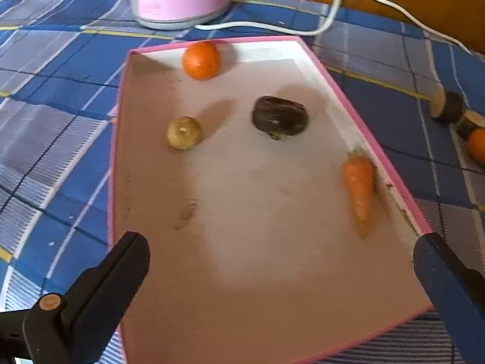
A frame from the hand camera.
[INFO] the small orange at (201, 59) measured width (centimeters): 3.8
[INFO] the carrot at (359, 173) distance from the small orange at (201, 59) (centimeters): 17.9
[INFO] camera proximity the pink-rimmed tray vs the small orange at (201, 59): pink-rimmed tray
